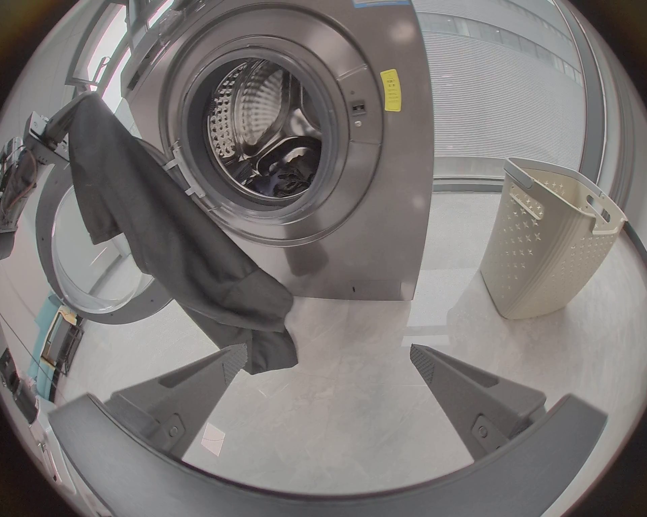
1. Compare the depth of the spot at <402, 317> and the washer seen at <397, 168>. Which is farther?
spot at <402, 317>
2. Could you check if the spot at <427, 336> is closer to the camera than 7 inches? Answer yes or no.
No
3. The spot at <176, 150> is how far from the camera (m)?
0.275
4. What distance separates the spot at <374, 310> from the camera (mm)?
478
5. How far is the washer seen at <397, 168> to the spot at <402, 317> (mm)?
378
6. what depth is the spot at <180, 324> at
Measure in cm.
60.7
